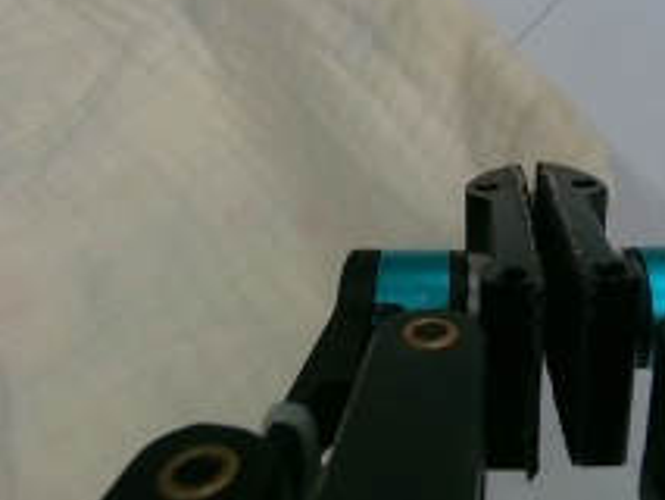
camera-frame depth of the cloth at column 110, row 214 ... 0.190 m
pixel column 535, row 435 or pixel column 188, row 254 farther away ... Pixel column 188, row 254
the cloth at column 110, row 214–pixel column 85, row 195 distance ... 0.011 m
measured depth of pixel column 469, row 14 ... 0.171 m
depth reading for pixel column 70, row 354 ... 0.178 m
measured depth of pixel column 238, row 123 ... 0.188 m
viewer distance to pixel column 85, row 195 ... 0.196 m
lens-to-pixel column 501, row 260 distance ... 0.082 m
